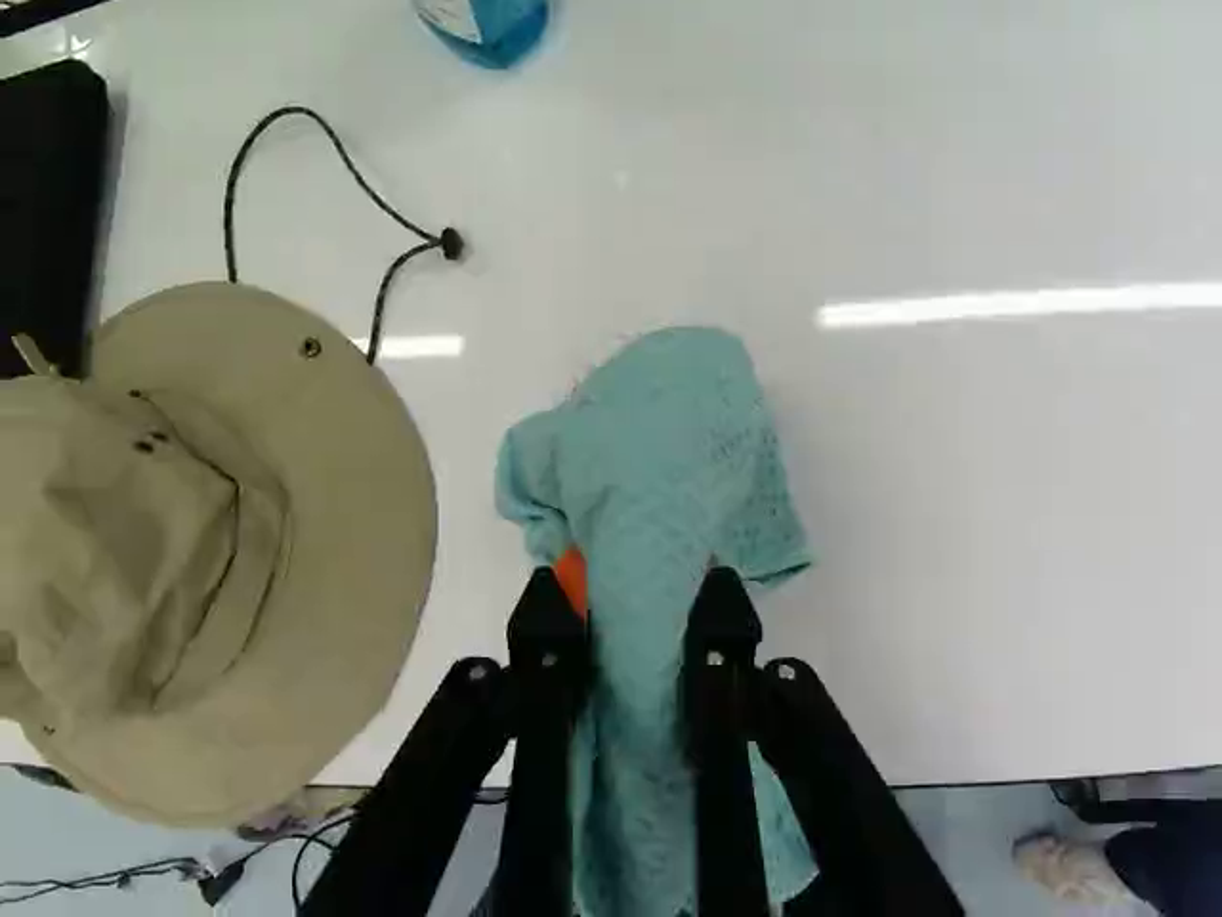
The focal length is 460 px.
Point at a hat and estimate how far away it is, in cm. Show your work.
Position in the image: (287, 516)
Opposite edges: (218, 283), (218, 828)
Size in pixels = 828 - 283 = 545 px
Real size ≈ 32.9 cm
Distance = focal length × real size / size in pixels = 460 × 32.9 / 545 = 27.8 cm
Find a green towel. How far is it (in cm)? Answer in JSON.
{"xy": [659, 449], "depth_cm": 12.7}
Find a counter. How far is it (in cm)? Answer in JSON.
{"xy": [991, 497], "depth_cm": 24.0}
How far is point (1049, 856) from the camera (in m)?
0.814
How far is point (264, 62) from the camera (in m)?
0.321
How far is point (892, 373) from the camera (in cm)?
25.2
